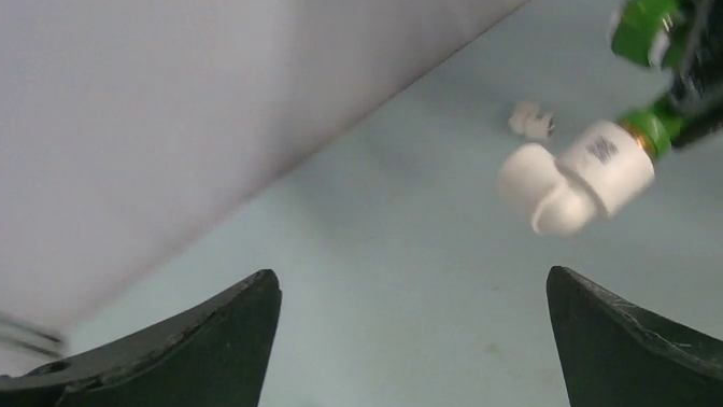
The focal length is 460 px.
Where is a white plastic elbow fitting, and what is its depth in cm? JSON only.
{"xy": [579, 184], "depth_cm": 20.5}
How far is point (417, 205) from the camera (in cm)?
63.9
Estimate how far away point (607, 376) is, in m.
0.096
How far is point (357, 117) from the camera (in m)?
0.775
